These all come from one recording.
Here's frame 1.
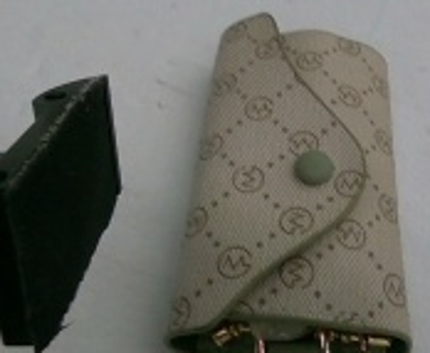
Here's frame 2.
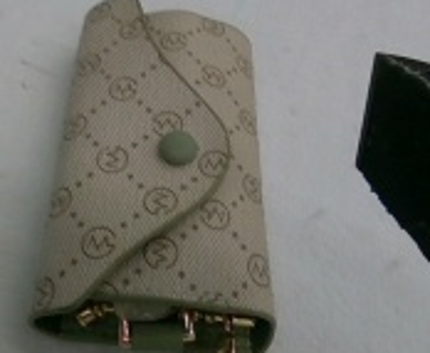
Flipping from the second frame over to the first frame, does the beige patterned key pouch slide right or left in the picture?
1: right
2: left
1
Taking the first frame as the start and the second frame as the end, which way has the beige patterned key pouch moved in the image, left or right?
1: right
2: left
2
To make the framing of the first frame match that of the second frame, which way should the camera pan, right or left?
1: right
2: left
1
